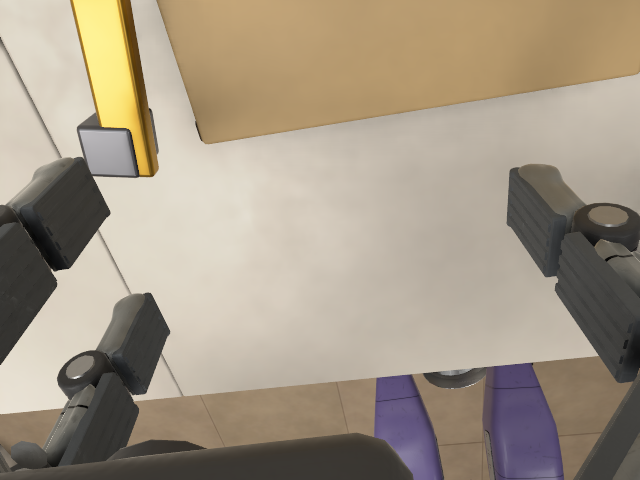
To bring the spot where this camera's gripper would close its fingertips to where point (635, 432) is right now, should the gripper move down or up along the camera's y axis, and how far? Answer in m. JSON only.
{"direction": "down", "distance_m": 0.033}

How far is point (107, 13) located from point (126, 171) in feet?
0.175

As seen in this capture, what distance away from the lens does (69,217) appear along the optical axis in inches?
5.12

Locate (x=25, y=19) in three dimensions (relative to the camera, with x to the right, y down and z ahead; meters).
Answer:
(-0.135, -0.101, 0.216)

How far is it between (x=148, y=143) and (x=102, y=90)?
0.073ft

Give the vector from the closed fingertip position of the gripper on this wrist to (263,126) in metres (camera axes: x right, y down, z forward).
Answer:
(-0.019, -0.039, 0.024)

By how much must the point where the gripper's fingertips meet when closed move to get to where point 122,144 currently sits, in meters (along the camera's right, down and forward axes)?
(-0.068, -0.030, 0.014)

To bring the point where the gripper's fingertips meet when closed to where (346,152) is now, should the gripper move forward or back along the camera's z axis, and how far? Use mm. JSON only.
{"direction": "forward", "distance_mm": 94}

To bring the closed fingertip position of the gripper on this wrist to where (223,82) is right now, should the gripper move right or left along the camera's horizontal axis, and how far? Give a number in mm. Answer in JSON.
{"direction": "left", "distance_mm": 32}

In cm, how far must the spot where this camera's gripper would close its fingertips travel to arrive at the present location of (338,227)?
12.0

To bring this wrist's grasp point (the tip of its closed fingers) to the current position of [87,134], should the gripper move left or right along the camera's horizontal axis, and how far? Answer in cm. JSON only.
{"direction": "left", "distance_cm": 8.0}

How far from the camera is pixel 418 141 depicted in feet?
0.799

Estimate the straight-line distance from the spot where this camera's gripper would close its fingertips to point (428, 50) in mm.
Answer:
73

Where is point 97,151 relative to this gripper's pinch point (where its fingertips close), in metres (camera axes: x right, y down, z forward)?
(-0.078, -0.028, 0.016)

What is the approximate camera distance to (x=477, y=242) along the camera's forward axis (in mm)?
277

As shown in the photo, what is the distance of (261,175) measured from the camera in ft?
0.841

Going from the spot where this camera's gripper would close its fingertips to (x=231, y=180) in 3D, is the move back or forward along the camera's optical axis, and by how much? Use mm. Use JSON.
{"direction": "forward", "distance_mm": 104}

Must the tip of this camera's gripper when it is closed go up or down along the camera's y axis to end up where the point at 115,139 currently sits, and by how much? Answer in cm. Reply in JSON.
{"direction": "up", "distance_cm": 3.2}

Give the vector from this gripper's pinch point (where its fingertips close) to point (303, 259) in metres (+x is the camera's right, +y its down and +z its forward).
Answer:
(-0.008, 0.016, 0.132)

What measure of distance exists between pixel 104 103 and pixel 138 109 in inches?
0.45
